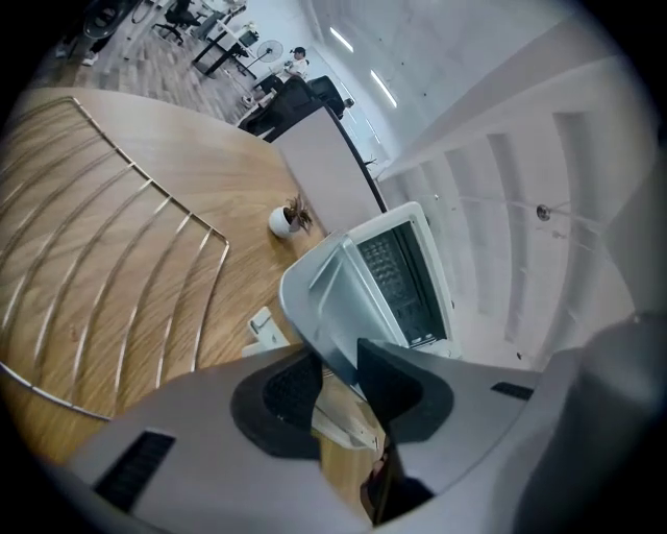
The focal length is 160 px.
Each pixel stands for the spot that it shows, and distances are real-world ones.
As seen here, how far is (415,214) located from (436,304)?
0.215m

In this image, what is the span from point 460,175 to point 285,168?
14.050 feet

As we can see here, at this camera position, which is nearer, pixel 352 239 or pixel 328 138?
pixel 352 239

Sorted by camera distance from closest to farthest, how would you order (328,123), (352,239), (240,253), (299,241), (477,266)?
1. (240,253)
2. (352,239)
3. (299,241)
4. (328,123)
5. (477,266)

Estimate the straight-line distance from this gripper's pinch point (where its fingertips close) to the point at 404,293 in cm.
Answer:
52.9

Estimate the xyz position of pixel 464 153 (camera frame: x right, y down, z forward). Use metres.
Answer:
(2.740, -2.377, 2.394)

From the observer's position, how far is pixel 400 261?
0.537 m

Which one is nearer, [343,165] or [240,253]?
[240,253]

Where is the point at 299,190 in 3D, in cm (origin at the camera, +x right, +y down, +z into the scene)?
(-13.6, -27.5, 54.3)

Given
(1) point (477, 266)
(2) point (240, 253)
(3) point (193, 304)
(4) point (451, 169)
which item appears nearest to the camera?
(3) point (193, 304)

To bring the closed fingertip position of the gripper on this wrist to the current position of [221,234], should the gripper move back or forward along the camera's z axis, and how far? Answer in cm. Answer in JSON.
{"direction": "forward", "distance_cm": 7.0}

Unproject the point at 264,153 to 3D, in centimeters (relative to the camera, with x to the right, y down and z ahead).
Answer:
(-21.2, -32.6, 38.4)

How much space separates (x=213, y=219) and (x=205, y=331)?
141mm

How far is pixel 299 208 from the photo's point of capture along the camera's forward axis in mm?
274

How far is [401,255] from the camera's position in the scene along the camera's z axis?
20.90 inches

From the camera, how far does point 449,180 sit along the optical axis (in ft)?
10.695

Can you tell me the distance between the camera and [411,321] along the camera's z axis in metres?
0.466

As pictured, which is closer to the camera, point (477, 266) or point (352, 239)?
point (352, 239)

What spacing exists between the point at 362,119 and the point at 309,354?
556.1cm

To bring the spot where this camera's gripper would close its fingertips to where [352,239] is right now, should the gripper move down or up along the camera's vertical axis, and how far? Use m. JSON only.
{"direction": "up", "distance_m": 0.102}

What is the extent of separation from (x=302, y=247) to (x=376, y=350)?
33.5cm

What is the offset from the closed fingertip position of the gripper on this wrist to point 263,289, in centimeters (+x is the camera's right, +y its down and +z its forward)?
(-11.4, -1.7, 10.5)

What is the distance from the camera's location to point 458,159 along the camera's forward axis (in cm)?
263.6

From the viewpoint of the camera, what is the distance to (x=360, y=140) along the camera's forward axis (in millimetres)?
3832

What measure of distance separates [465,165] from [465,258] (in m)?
2.716

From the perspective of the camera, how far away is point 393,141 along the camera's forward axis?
3683mm

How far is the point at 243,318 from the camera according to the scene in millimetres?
166
